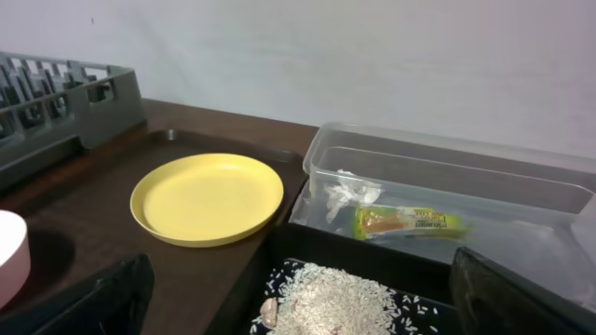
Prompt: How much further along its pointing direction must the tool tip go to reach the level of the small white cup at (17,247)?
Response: 5.2 in.

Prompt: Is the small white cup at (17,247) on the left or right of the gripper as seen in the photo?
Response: Looks like left.

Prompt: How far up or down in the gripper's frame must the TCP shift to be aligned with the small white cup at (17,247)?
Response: Shift 3.9 in down.

